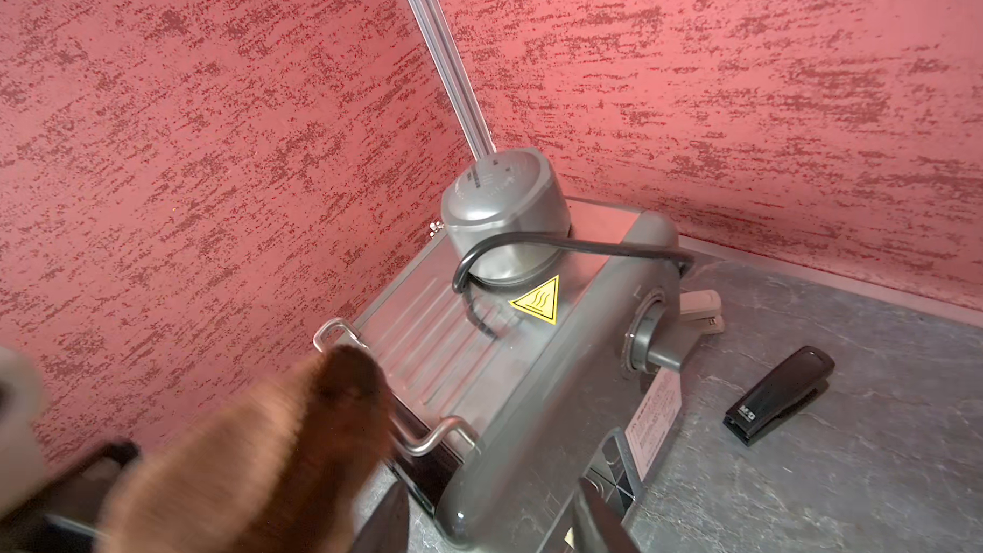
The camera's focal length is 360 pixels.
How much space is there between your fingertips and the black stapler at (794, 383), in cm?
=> 37.8 cm.
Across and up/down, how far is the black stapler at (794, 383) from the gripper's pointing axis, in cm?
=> Right by 28.7 cm, down by 13.0 cm.
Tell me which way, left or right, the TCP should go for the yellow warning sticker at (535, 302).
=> Right.
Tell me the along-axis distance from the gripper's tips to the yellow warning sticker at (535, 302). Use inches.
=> 4.8 in.
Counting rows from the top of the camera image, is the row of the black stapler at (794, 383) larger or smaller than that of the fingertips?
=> Smaller.
